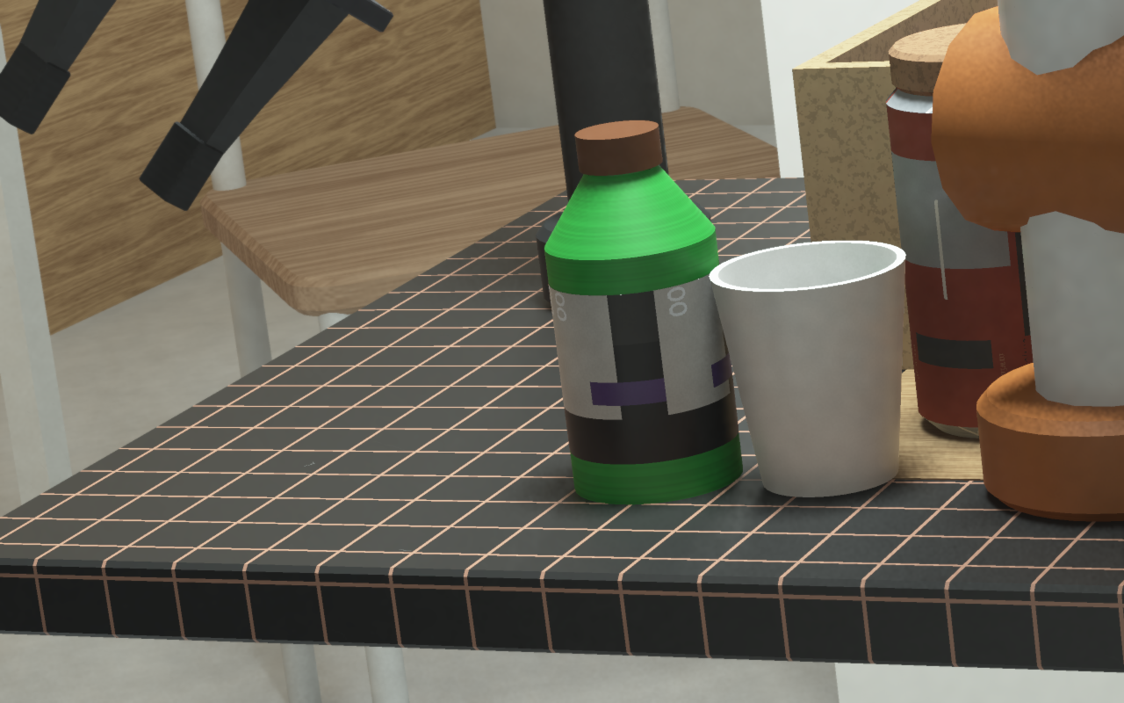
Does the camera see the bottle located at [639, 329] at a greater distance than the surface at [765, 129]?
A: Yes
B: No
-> B
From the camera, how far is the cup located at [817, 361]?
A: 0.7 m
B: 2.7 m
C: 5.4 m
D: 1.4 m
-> D
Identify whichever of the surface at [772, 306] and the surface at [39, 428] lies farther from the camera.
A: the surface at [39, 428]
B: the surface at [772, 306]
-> A
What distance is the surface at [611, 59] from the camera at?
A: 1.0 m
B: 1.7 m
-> B
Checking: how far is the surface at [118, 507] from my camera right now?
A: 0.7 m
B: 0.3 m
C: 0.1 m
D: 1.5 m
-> D
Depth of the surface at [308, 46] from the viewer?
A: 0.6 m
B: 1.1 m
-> B
